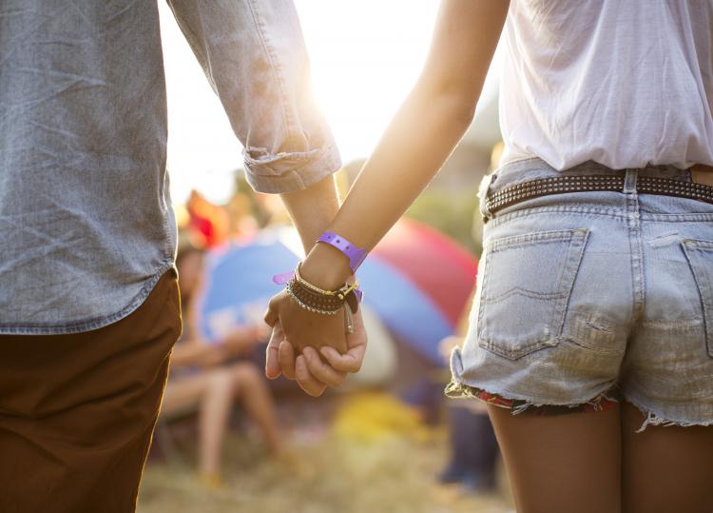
Based on the photo, the length of the beaded bracelet @ <321, 296> is estimated at 0.08 meters.
The shirt cuff lies at roughly 1.29 meters from the camera.
The vector from the beaded bracelet @ <321, 296> to the purple wristband @ <345, 248> has a length of 0.06 meters.
